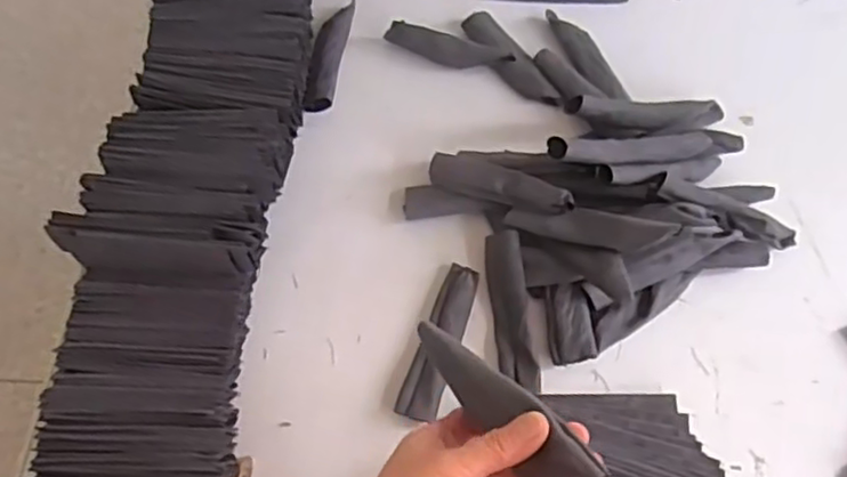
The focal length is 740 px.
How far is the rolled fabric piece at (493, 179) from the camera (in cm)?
70.4
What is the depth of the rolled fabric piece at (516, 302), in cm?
67.2
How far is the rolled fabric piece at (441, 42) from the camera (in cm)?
80.3
